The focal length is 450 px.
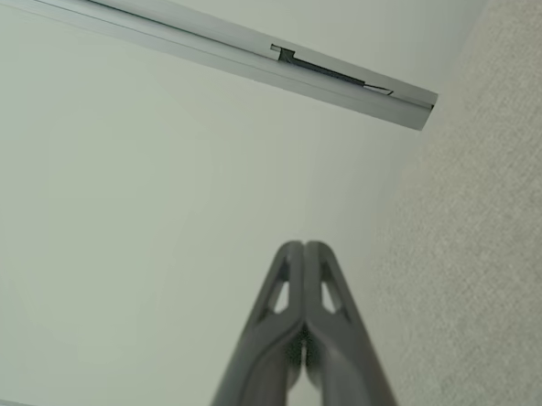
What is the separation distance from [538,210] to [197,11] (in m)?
0.536

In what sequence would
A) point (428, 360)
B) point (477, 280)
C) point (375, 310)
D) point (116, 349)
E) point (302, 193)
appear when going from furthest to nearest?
point (116, 349)
point (302, 193)
point (375, 310)
point (428, 360)
point (477, 280)

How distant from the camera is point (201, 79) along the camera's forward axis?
666 mm

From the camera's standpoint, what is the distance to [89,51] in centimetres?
65.6

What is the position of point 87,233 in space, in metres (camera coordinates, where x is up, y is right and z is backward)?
(-0.056, -0.330, -0.832)

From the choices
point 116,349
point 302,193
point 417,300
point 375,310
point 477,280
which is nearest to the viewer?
point 477,280

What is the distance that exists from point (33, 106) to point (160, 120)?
190 mm

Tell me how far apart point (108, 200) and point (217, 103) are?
268mm

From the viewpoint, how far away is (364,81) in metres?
0.651

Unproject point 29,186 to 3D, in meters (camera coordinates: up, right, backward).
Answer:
(0.028, -0.405, -0.785)

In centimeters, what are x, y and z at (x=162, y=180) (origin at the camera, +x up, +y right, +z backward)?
(3.7, -17.9, -76.1)

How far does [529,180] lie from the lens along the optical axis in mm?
210

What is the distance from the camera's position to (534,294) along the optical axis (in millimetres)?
185

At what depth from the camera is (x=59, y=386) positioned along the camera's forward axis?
43.20 inches

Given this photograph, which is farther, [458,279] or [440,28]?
[440,28]

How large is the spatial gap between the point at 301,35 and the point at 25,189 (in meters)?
0.530

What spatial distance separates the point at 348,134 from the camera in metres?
0.696

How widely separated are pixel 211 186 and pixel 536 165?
0.599 m

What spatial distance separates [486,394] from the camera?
196mm

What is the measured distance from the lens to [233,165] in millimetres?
737

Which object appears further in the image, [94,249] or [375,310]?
[94,249]

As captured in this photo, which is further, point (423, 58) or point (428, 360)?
point (423, 58)

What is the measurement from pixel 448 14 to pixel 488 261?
481 mm
